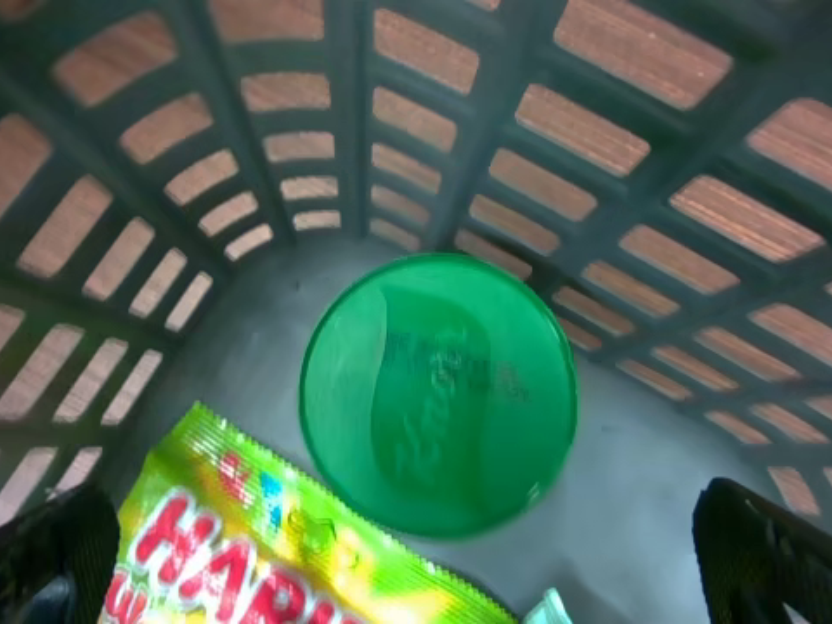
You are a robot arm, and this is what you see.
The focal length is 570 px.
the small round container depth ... 13 cm
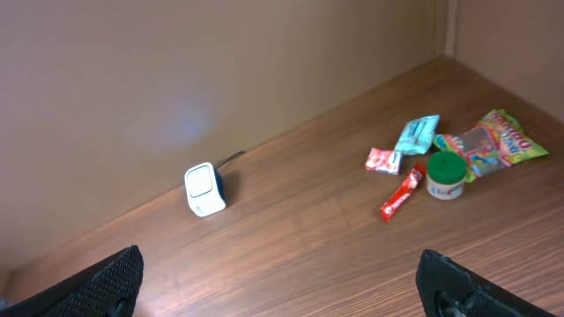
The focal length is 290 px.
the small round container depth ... 55 cm
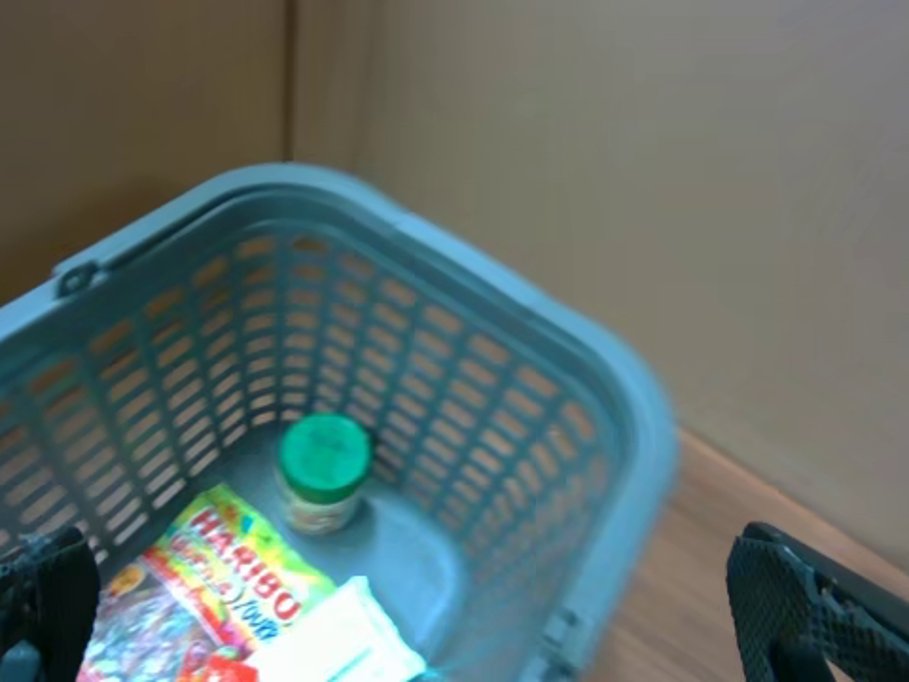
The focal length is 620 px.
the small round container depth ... 45 cm
